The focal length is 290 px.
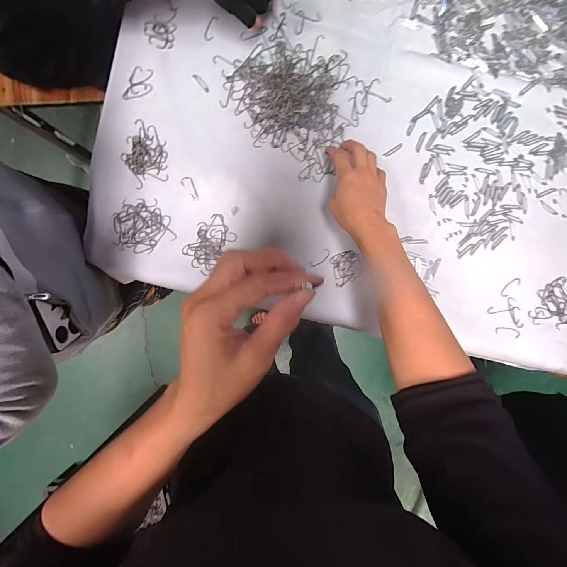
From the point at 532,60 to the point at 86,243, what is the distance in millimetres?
722

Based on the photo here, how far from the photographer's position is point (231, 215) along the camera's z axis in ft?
1.468

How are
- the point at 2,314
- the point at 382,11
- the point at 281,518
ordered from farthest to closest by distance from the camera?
1. the point at 382,11
2. the point at 281,518
3. the point at 2,314

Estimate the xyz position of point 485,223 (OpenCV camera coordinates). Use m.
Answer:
(0.312, -0.092, 0.451)

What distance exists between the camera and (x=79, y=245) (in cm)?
43.7

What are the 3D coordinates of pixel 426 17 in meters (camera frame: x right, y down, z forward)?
(0.212, -0.395, 0.433)

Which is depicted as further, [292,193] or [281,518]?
[292,193]

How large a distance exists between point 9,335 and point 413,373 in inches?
13.75

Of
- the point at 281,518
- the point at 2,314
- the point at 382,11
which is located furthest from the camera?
the point at 382,11

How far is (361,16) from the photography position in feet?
1.414

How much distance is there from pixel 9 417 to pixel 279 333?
0.728 feet

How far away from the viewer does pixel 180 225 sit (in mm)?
447

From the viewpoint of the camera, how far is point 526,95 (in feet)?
1.435

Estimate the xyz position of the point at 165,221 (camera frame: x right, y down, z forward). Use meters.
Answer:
(-0.180, -0.095, 0.447)

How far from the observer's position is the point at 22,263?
0.336 meters

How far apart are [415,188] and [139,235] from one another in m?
0.430

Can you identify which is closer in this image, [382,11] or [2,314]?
[2,314]

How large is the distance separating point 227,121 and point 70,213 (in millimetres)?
276

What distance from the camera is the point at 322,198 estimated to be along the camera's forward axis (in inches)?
17.60

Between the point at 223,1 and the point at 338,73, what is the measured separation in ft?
0.585

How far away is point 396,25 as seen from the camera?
43.4cm

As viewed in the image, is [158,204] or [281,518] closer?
[281,518]

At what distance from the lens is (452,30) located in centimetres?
43.2
